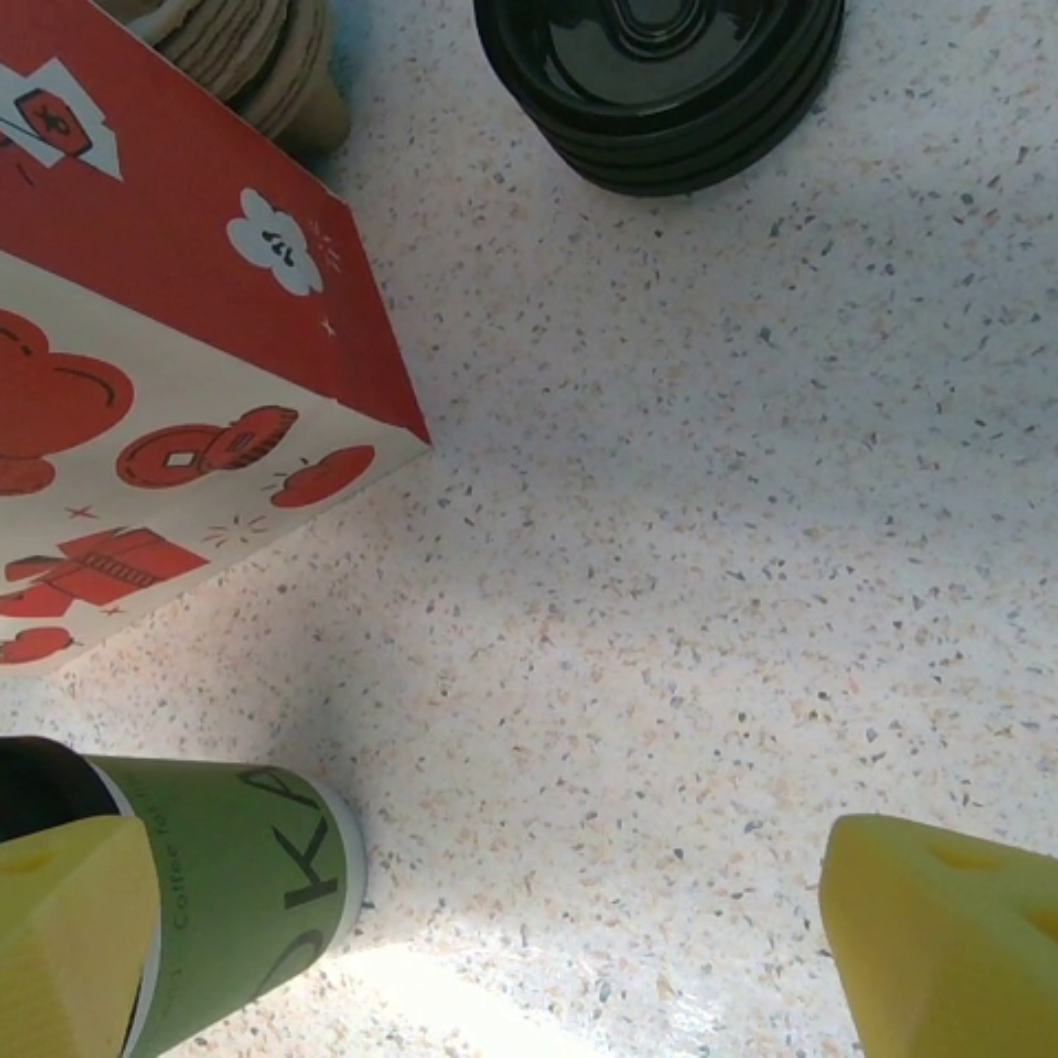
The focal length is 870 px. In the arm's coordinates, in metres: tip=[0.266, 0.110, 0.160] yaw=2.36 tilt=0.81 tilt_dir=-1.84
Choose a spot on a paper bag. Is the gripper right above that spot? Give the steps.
Paper bag: at (29, 373)
Going straight down, the gripper lands at: (754, 782)
Offset right in the picture ≈ -0.123 m
Offset up in the picture ≈ 0.092 m
Picture right, in the arm's axes = (cos(yaw), sin(yaw)) = (cos(2.36), sin(2.36)) = (-0.710, 0.704)
Picture up, in the arm's axes = (-sin(yaw), cos(yaw)) = (-0.704, -0.710)
Move = offset right * picture right + offset up * picture up = -0.123 * (-0.710, 0.704) + 0.092 * (-0.704, -0.710) = (0.023, -0.152) m
Goal = tip + move = (0.266, 0.110) + (0.023, -0.152) = (0.289, -0.042) m
Distance to move = sqrt(0.023^2 + (-0.152)^2) = 0.154 m
Lined up (within 0.02 m)? 0.154 >= 0.02, so no
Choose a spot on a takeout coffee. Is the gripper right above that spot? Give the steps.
Takeout coffee: at (239, 880)
Going straight down, the gripper lands at: (754, 782)
Offset right in the picture ≈ -0.115 m
Offset up in the picture ≈ -0.022 m
Picture right, in the arm's axes = (cos(yaw), sin(yaw)) = (cos(2.36), sin(2.36)) = (-0.710, 0.704)
Picture up, in the arm's axes = (-sin(yaw), cos(yaw)) = (-0.704, -0.710)
Move = offset right * picture right + offset up * picture up = -0.115 * (-0.710, 0.704) + (-0.022) * (-0.704, -0.710) = (0.097, -0.065) m
Goal = tip + move = (0.266, 0.110) + (0.097, -0.065) = (0.363, 0.045) m
Distance to move = sqrt(0.097^2 + (-0.065)^2) = 0.117 m
Lined up (within 0.02 m)? 0.117 >= 0.02, so no
